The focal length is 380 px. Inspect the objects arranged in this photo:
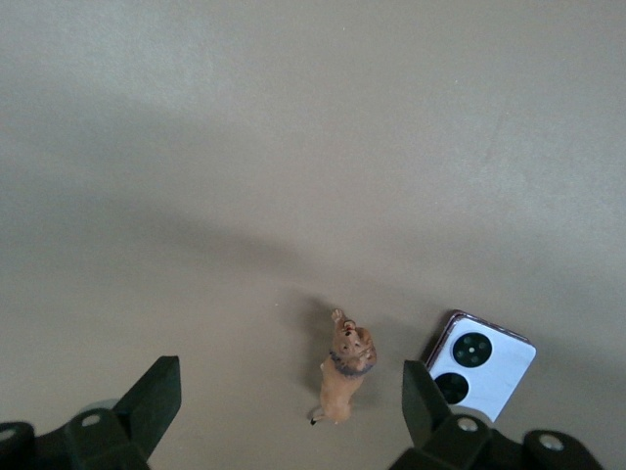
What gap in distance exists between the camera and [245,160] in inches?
11.71

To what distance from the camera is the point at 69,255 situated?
0.32m

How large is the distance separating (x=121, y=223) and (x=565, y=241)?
36.2 cm

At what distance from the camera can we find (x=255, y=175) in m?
0.30

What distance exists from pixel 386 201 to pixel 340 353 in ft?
0.40

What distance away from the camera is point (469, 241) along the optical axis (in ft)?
1.00

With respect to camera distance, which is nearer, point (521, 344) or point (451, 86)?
point (451, 86)

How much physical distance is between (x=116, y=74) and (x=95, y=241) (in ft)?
0.44

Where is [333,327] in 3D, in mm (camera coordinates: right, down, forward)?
(15, 76, 326)

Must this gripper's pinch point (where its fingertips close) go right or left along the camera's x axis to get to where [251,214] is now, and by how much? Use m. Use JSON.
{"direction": "left", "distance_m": 0.042}

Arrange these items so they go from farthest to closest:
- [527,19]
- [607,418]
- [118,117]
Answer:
[607,418]
[118,117]
[527,19]

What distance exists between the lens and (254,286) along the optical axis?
32.0 cm

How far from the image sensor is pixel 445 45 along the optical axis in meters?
0.27

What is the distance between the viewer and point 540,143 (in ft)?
0.94

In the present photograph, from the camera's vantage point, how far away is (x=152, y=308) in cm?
32.9

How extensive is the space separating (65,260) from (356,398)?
0.28 m

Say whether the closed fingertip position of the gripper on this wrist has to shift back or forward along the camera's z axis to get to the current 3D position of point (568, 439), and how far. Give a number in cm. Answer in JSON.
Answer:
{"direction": "back", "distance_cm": 6.8}

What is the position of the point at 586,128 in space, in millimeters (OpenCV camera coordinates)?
(203, -83, 282)

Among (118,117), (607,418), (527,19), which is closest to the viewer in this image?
(527,19)

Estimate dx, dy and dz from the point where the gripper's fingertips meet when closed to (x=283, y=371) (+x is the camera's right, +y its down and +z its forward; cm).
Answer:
(-1.9, 5.6, 17.3)

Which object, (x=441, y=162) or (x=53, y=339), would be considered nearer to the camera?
(x=441, y=162)

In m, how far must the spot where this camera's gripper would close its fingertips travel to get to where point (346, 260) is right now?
0.16

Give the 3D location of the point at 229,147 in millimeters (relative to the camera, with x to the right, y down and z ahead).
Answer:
(-68, -72, 296)

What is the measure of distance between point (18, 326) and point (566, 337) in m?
0.48

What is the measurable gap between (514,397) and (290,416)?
0.20 meters

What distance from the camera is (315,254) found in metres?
0.31

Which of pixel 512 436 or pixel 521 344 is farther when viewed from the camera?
pixel 512 436
